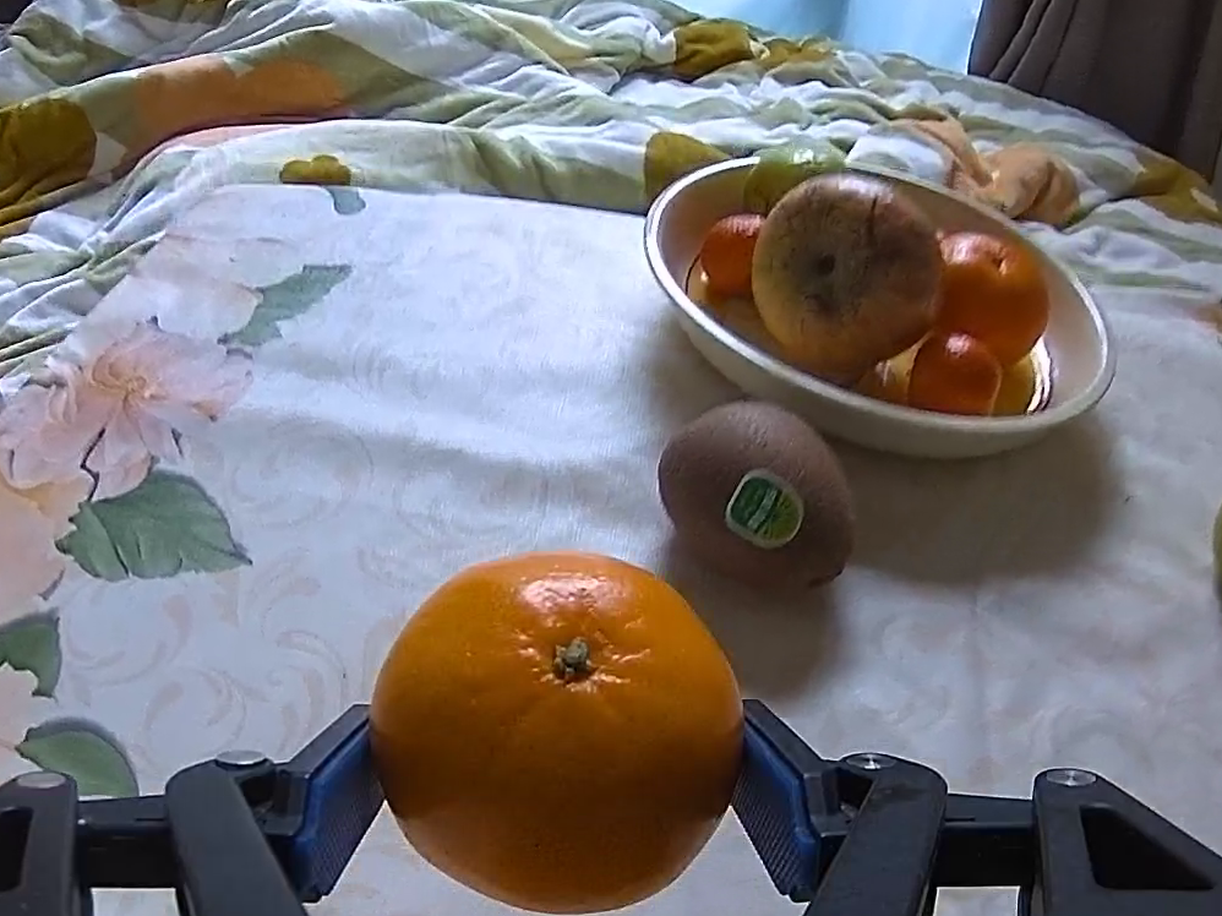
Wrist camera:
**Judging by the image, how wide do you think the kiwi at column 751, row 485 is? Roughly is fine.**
2 inches.

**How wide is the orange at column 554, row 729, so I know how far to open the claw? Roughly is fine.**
2 inches.

